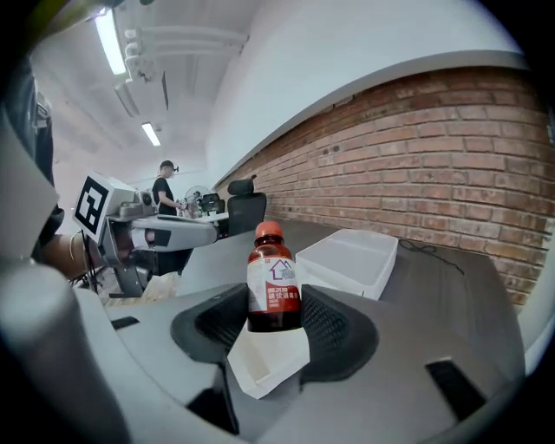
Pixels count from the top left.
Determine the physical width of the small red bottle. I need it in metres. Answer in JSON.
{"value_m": 0.042}
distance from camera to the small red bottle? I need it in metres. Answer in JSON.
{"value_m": 0.097}
